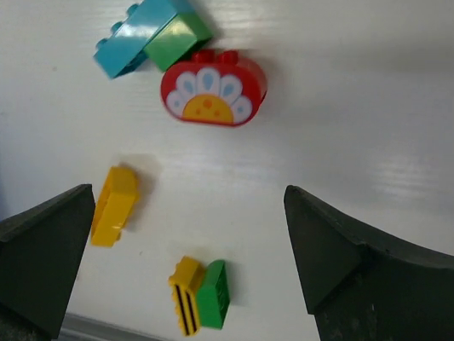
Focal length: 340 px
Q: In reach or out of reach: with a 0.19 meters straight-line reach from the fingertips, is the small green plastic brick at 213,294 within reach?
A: yep
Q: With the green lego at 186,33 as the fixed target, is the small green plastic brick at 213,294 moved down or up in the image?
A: up
